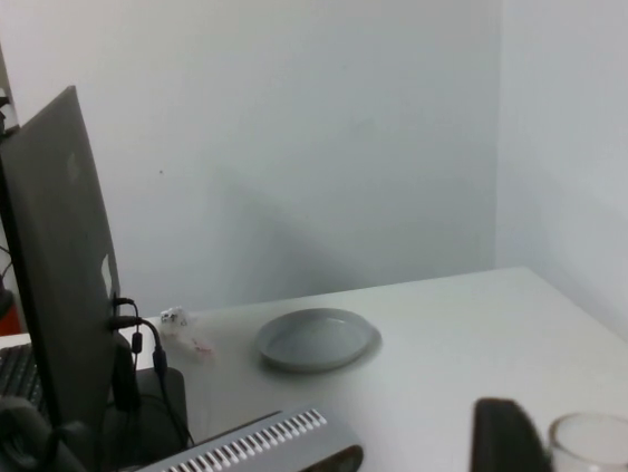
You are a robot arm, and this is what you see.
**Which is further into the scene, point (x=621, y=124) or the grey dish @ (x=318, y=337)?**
The grey dish @ (x=318, y=337).

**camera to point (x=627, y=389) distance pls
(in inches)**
28.0 in.

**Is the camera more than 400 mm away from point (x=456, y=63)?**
Yes.

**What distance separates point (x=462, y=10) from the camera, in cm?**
96.5 cm.

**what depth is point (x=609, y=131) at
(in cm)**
79.6 cm.

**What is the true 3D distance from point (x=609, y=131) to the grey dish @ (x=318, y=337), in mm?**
439 mm.

